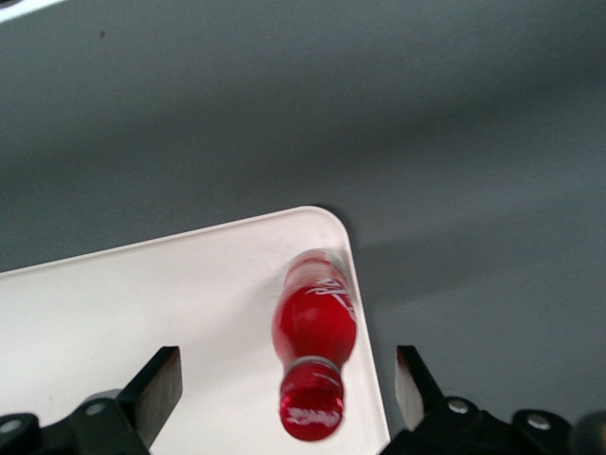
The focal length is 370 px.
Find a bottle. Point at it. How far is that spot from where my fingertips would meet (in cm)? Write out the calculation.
Where the fingertips would meet: at (284, 353), depth ~ 15.5 cm
Bottle: at (314, 318), depth ~ 19.7 cm
Ahead = object depth - fingertip depth = 19.7 - 15.5 = 4.2 cm
Right of the fingertips ~ 1.4 cm
Down from the fingertips ~ -0.5 cm
Total distance = sqrt(ahead**2 + right**2 + down**2) = sqrt(4.2**2 + 1.4**2 + (-0.5)**2) = 4.5 cm
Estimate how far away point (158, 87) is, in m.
0.305
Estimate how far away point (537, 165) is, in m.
0.311
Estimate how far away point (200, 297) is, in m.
0.327
